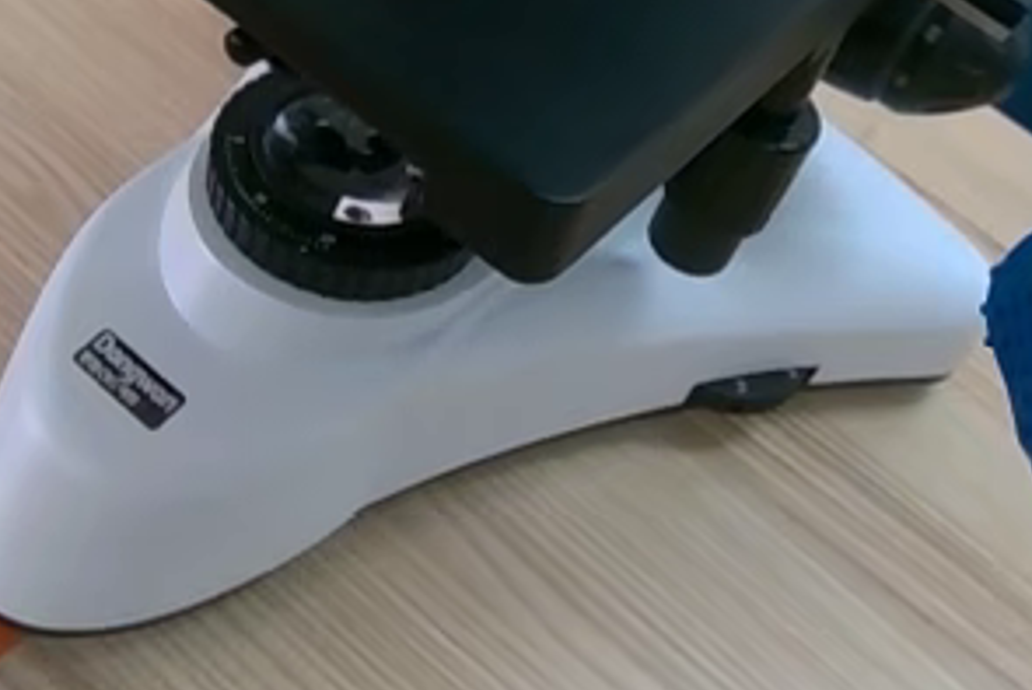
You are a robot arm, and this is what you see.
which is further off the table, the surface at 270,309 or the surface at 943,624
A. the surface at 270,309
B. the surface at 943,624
A
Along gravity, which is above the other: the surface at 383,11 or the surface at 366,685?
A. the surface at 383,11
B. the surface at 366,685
A
